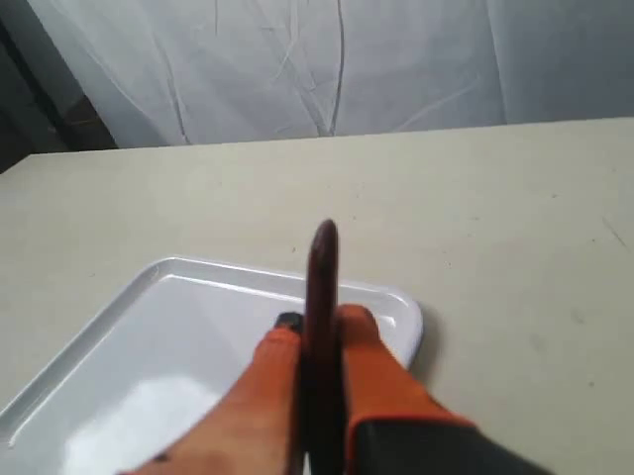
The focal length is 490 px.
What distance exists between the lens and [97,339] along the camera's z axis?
382 millimetres

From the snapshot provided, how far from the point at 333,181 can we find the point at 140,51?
478 mm

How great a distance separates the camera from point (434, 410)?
0.245ft

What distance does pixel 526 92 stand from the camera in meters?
0.525

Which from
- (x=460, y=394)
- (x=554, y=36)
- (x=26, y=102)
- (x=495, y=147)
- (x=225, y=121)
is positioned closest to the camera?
(x=460, y=394)

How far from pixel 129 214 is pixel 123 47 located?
35.5cm

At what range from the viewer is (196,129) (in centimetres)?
82.7

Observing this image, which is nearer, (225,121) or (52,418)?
(52,418)

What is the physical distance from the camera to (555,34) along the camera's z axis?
47.6 cm

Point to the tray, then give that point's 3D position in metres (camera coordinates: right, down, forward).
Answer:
(148, 376), at (-0.114, 0.109, 0.334)

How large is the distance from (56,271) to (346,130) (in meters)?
0.401

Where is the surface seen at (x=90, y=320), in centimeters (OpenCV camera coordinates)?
(-18.0, 8.3, 39.3)

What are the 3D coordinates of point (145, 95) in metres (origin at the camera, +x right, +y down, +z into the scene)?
(-0.286, -0.203, 0.823)

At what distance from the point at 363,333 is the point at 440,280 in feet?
0.727

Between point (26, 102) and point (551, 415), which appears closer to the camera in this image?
point (551, 415)

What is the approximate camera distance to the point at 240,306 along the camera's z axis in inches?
14.06

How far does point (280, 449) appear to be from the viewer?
0.216 ft

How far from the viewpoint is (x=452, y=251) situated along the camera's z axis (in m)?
0.329
